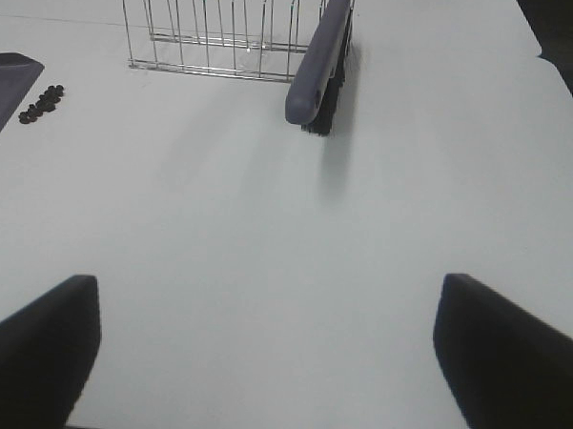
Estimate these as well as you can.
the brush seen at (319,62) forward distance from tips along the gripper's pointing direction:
0.359 metres
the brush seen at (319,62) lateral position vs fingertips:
0.056 metres right
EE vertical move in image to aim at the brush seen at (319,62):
up
